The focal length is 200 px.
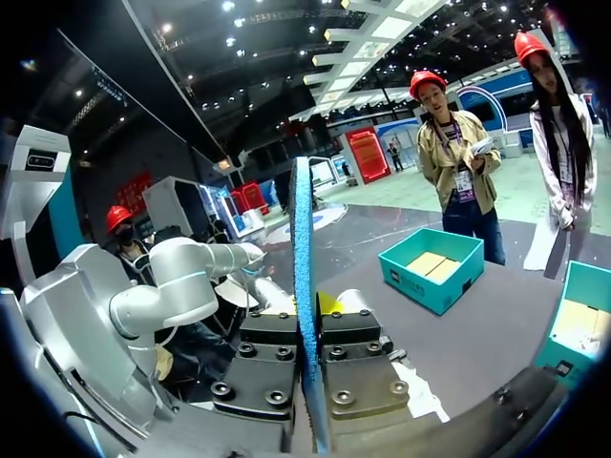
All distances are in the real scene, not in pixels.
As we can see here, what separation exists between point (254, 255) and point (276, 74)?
725.1 centimetres

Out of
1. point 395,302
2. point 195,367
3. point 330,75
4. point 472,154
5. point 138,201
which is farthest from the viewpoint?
point 330,75

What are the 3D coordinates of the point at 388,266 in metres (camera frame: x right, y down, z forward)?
(0.327, 0.196, 0.787)

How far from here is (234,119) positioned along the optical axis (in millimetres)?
7081

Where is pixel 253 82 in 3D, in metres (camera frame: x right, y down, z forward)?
(-1.966, -4.786, 5.686)

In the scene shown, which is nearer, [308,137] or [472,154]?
[472,154]

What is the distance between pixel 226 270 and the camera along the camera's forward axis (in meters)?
0.537

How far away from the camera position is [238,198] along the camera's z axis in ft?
25.974

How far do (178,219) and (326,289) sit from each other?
480.0 cm

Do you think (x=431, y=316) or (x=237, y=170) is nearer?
(x=431, y=316)

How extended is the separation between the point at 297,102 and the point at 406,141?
193.24 inches

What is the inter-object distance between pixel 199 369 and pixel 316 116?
28.709 ft

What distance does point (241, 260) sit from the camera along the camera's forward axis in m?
0.622

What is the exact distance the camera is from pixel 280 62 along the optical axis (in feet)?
16.848

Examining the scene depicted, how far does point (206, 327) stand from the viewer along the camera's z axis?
1.298 meters

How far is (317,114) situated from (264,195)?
4.146 meters

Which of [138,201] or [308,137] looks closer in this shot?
[138,201]

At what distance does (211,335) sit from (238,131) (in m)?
7.982

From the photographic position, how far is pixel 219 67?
4340 mm

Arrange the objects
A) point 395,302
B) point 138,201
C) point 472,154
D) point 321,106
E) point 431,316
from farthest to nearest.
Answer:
point 321,106
point 138,201
point 472,154
point 395,302
point 431,316

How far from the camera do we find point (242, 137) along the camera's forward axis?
24.567ft

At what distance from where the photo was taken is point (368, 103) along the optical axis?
800.3cm

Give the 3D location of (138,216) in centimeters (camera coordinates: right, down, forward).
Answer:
(-506.8, -10.7, 441.8)
